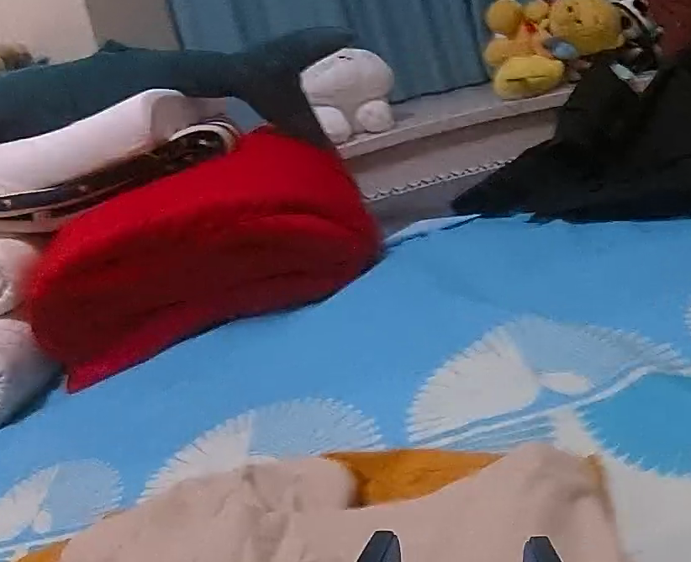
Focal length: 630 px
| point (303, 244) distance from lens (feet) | 3.1 |
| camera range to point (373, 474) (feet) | 1.5 |
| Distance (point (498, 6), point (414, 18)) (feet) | 1.7 |
